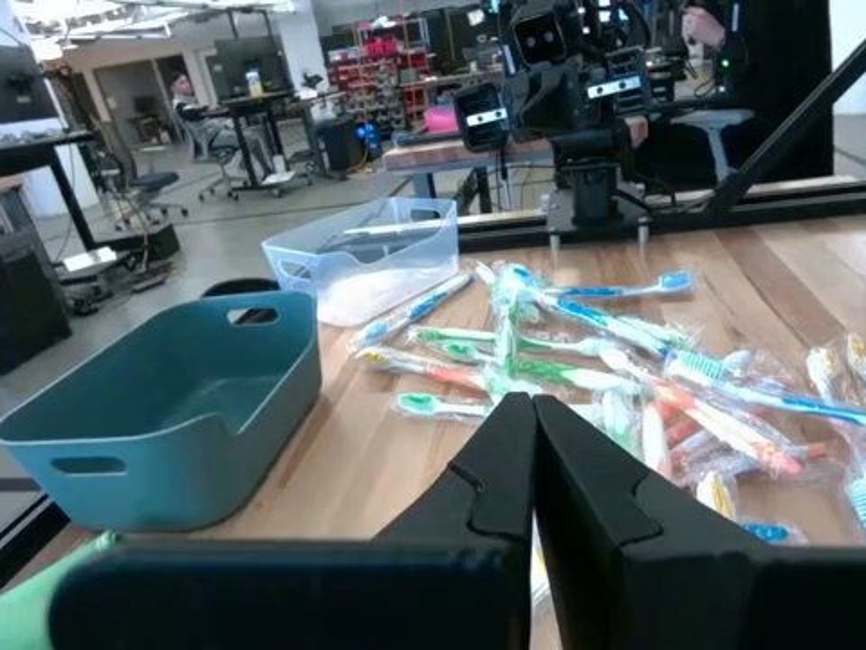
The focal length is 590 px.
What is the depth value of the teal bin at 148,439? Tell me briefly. Depth: 30.8 centimetres.
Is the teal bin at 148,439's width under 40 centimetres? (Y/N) Y.
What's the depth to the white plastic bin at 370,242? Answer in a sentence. It's roughly 76.4 centimetres from the lens.
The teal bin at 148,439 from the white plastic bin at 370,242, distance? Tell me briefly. ~48.8 centimetres
